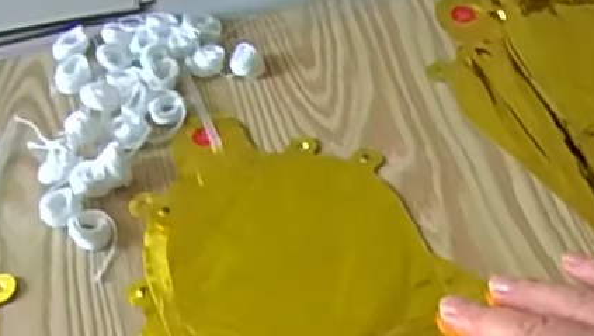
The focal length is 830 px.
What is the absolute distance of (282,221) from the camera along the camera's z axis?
0.425 m

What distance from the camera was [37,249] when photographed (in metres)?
0.425

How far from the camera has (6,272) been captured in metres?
0.416

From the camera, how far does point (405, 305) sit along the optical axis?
0.387m

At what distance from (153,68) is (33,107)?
77 millimetres

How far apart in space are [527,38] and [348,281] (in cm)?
20.6

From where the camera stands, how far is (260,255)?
1.355ft

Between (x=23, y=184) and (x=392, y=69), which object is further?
(x=392, y=69)

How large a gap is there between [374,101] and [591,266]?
162 millimetres

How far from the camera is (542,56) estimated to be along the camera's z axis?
495 mm

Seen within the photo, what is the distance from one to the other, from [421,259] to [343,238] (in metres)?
0.040

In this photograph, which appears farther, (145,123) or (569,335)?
(145,123)

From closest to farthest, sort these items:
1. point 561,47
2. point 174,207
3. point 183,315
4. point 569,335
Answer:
point 569,335
point 183,315
point 174,207
point 561,47

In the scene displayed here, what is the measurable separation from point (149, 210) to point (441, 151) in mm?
160

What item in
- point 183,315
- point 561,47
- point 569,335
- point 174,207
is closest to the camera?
point 569,335

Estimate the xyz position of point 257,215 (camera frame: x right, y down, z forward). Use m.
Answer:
(-0.020, 0.024, 0.428)

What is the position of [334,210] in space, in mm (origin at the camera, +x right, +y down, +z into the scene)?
(19, 22, 427)

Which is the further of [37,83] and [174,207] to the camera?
[37,83]

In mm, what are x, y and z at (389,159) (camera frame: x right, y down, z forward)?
(50, -5, 451)

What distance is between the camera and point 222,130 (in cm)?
47.1

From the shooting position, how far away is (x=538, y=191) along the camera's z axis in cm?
43.0

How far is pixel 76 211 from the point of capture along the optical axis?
425 mm

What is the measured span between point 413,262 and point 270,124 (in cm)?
12.2
